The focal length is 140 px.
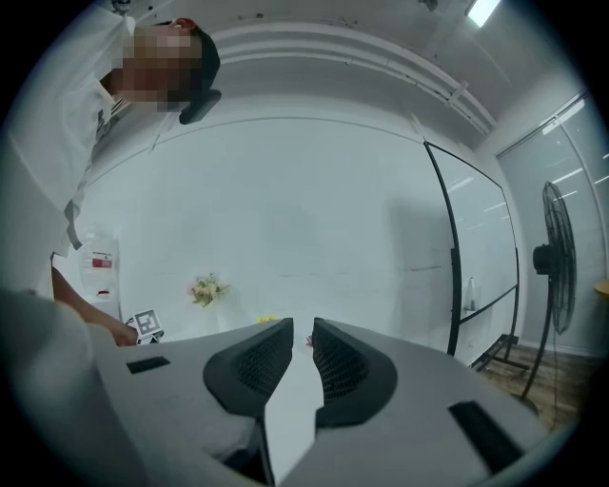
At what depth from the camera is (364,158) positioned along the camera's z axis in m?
0.828

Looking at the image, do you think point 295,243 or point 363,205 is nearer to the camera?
point 295,243

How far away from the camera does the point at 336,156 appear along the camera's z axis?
0.812m

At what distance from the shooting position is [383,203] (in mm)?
778

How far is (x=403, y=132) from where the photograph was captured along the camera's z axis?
93.6 centimetres

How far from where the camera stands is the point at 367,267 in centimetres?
70.6

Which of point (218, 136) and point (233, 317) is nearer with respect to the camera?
point (233, 317)

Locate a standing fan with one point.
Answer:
[554,258]

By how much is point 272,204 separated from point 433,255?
105.6 centimetres

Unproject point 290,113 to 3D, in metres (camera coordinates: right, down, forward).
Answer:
(-0.098, -1.013, 0.869)

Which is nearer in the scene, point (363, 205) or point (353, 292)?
point (353, 292)

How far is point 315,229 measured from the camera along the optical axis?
0.720 metres

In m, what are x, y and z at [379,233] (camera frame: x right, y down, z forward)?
(0.423, -0.065, 0.743)

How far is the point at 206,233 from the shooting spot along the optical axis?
2.225 feet

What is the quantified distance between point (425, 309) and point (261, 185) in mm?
1243

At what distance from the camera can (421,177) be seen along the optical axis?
2.789 feet

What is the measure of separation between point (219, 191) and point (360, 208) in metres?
0.808

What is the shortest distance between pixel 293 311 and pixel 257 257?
1.033 ft
